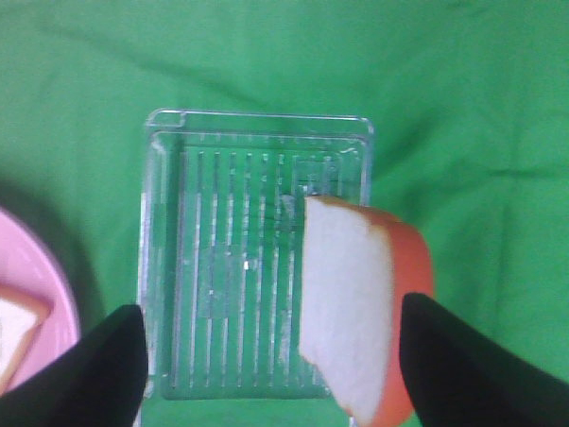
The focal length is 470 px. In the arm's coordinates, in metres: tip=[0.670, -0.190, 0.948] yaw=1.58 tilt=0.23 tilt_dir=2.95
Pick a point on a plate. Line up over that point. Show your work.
Plate: at (3, 249)
Going straight down, the gripper lands at: (245, 209)
Error right in the picture ≈ -0.157 m
Error up in the picture ≈ -0.025 m
Picture right, in the arm's axes = (cos(yaw), sin(yaw)) = (cos(1.58), sin(1.58)) = (-0.009, 1.000)
Picture up, in the arm's axes = (-sin(yaw), cos(yaw)) = (-1.000, -0.009)
Move = error right · picture right + error up · picture up = -0.157 · (-0.009, 1.000) + (-0.025) · (-1.000, -0.009) = (0.026, -0.157) m
New position = tip + move = (0.670, -0.190) + (0.026, -0.157) = (0.696, -0.347) m
Distance to move = √(0.026² + (-0.157)²) = 0.159 m
Lined up before moving (within 0.02 m)? 0.159 ≥ 0.02, so no
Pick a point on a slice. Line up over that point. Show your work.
Slice: at (366, 259)
Going straight down, the gripper lands at: (245, 209)
Error right in the picture ≈ 0.056 m
Error up in the picture ≈ -0.009 m
Picture right, in the arm's axes = (cos(yaw), sin(yaw)) = (cos(1.58), sin(1.58)) = (-0.009, 1.000)
Picture up, in the arm's axes = (-sin(yaw), cos(yaw)) = (-1.000, -0.009)
Move = error right · picture right + error up · picture up = 0.056 · (-0.009, 1.000) + (-0.009) · (-1.000, -0.009) = (0.008, 0.056) m
New position = tip + move = (0.670, -0.190) + (0.008, 0.056) = (0.678, -0.134) m
Distance to move = √(0.008² + 0.056²) = 0.057 m
Lined up before moving (within 0.02 m)? 0.057 ≥ 0.02, so no
